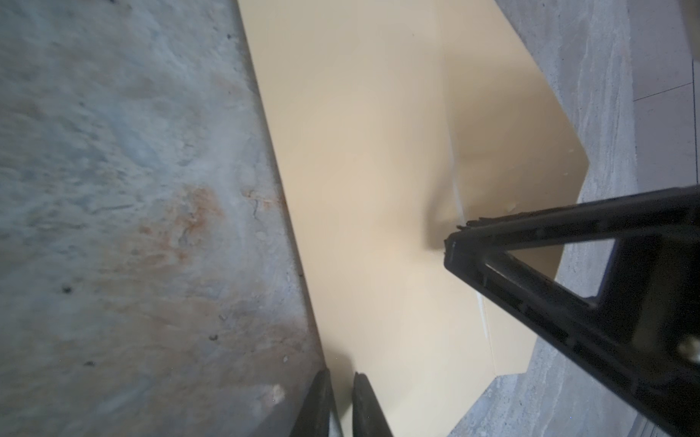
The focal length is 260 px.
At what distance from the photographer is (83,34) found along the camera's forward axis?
0.212ft

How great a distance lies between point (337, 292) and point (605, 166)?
359 millimetres

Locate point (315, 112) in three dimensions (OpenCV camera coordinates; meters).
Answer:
(-0.013, -0.036, 0.095)

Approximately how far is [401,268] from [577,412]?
26.7 centimetres

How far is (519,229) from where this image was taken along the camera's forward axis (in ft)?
0.305

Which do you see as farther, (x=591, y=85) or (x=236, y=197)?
(x=591, y=85)

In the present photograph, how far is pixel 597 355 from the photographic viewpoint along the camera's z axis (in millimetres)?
79

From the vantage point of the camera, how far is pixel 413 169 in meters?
0.118

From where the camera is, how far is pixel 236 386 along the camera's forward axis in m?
0.077

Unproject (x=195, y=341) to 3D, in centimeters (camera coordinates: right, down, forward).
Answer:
(-4.6, 3.4, 7.2)

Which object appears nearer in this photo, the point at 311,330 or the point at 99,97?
the point at 99,97

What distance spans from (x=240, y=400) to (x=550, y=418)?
0.254 m

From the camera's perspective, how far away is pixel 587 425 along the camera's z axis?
0.247 metres

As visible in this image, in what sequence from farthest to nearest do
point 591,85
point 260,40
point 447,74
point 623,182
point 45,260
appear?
point 623,182 → point 591,85 → point 447,74 → point 260,40 → point 45,260

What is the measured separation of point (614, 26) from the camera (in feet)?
1.087

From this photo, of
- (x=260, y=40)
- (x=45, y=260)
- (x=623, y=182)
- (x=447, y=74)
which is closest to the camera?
(x=45, y=260)

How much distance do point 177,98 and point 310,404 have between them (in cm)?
9.3

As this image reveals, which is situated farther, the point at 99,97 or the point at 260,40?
the point at 260,40

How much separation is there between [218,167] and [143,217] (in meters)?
0.024

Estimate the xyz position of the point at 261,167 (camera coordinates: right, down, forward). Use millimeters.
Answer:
(-30, -16, 86)

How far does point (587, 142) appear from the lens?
0.271 metres

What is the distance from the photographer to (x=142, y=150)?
0.227ft

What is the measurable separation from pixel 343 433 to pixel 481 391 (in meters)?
0.099
